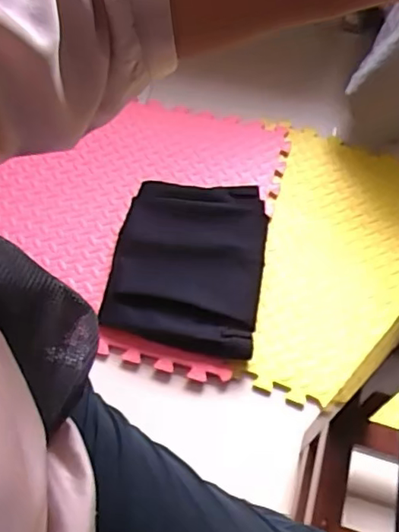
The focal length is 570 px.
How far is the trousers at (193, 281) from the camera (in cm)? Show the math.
Endpoints: (195, 186), (174, 347)
Actual size ~ 30.4 cm
Size in the image = sqrt((195 - 174)**2 + (347 - 186)**2) = 162 px
Depth = focal length * actual size / size in the image = 570 * 30.4 / 162 = 107.0 cm
